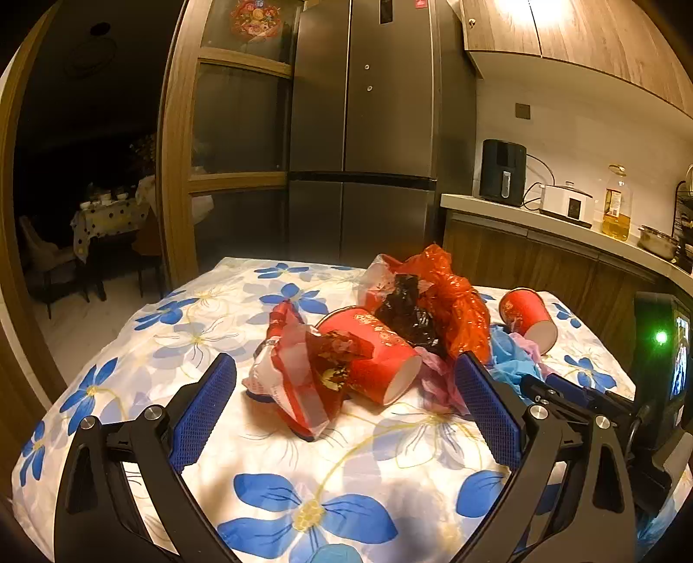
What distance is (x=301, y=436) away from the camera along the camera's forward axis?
0.171 meters

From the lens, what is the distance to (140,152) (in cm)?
165.7

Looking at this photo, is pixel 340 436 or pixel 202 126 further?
pixel 202 126

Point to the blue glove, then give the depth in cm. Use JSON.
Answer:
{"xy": [511, 359], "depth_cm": 20.8}

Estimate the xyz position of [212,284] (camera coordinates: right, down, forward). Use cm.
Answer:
(-22.5, 0.2, 41.6)

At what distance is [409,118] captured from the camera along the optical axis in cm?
76.7

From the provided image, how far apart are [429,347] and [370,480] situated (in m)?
0.137

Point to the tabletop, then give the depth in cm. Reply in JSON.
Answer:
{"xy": [182, 346], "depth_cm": 24.5}

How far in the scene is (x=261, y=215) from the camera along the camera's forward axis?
128.1 centimetres

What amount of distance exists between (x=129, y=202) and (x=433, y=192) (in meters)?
2.099

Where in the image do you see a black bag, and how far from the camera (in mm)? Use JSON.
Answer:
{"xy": [402, 312], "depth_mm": 245}

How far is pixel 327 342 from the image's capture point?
16.0 cm

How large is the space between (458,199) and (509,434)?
3.106 feet

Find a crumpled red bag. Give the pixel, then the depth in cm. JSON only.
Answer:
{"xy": [450, 298], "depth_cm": 24.1}

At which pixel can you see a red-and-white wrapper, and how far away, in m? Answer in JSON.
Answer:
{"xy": [294, 381], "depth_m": 0.164}

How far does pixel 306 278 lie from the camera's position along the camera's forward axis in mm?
467

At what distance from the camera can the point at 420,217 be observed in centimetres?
86.5

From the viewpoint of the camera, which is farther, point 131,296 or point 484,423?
point 131,296

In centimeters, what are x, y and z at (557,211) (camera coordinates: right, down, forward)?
(88.4, -29.9, 82.1)

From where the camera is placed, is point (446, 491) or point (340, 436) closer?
point (446, 491)

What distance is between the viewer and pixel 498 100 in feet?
3.356

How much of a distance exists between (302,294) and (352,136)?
2.564ft

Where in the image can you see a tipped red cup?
[372,354]
